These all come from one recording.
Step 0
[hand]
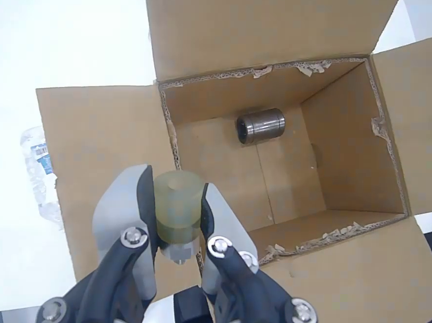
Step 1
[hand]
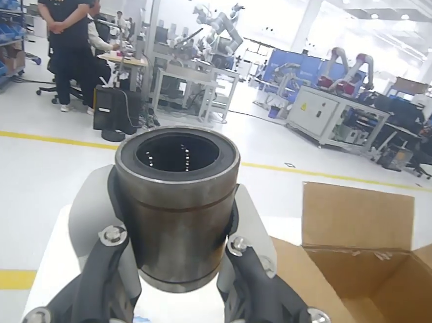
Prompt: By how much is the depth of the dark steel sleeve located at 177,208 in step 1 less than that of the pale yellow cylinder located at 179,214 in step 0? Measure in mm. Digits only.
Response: 26

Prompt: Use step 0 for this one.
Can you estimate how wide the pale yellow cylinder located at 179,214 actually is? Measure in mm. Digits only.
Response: 22

